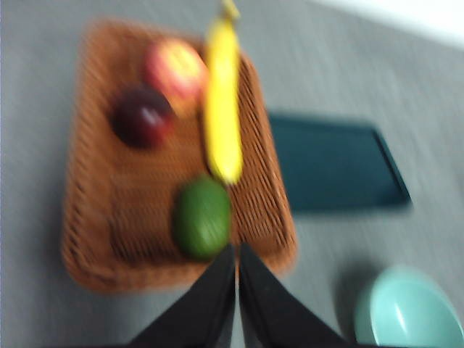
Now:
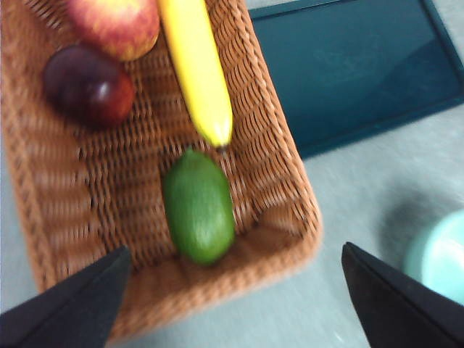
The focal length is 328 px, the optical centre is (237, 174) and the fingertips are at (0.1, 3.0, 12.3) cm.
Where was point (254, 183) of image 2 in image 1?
[245, 218]
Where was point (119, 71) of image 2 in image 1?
[168, 110]
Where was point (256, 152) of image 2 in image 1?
[252, 194]
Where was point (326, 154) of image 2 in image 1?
[303, 225]
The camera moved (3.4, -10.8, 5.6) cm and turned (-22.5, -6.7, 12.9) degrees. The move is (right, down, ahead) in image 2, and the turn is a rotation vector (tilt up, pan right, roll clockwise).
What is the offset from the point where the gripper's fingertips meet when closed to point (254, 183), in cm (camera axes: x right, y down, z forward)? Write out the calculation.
Same point in image 1: (245, 218)
Lens distortion: small
Without the rotation = (245, 218) rotated by (22.5, 6.7, -12.9) degrees = (280, 80)
Shift in y = 80 − 183 = -103 px
Pixels from centre = 80 − 174 = -94 px
Depth = (focal length × move down − pixels from centre × move ahead) / shift = (328 × (-10.8) − (-94) × 5.6) / (-103) = (-3542.4 − (-526.4)) / (-103) = -3016 / (-103) = 29.3 cm
Right of the camera = (x − centre x) × depth / focal length = (254 − 237) × 29.3 / 328 = 1.5 cm
Down from the camera = (y − centre y) × depth / focal length = (183 − 174) × 29.3 / 328 = 0.8 cm
From the fingertips = (right, down, depth) − fingertips = (1.5, 0.8, 29.3) − (0.1, 3.0, 12.3) = (1.4, -2.2, 17.0) cm
Between the fingers? no
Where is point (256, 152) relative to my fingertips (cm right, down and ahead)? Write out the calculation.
Same point in image 1: (252, 194)
Lens distortion: small
Without the rotation = (252, 194) rotated by (22.5, 6.7, -12.9) degrees = (282, 52)
Shift in y = 52 − 152 = -100 px
Pixels from centre = 52 − 174 = -122 px
Depth = (focal length × move down − pixels from centre × move ahead) / shift = (328 × (-10.8) − (-122) × 5.6) / (-100) = (-3542.4 − (-683.2)) / (-100) = -2859.2 / (-100) = 28.6 cm
Right of the camera = (x − centre x) × depth / focal length = (256 − 237) × 28.6 / 328 = 1.7 cm
Down from the camera = (y − centre y) × depth / focal length = (152 − 174) × 28.6 / 328 = -1.9 cm
From the fingertips = (right, down, depth) − fingertips = (1.7, -1.9, 28.6) − (0.1, 3.0, 12.3) = (1.6, -4.9, 16.3) cm
Between the fingers? no
